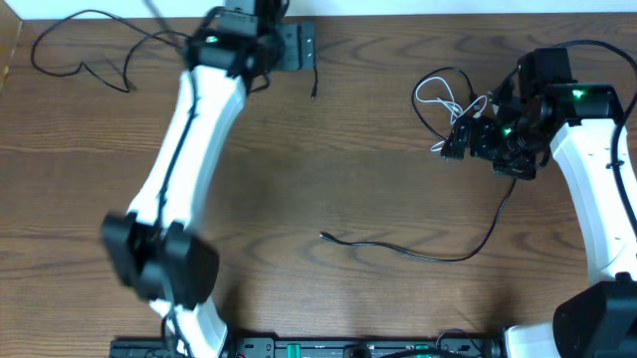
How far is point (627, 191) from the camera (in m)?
0.448
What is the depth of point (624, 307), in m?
0.396
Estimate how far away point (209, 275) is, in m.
0.512
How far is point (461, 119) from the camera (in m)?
0.693
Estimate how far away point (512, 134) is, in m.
0.633
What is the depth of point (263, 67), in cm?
56.6
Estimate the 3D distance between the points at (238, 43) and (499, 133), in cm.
39.1
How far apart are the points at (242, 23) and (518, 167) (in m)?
0.446
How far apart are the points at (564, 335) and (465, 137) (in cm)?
31.4
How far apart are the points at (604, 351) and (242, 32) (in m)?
0.519
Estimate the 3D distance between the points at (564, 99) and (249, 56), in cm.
35.7
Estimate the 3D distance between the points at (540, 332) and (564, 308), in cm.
12.3
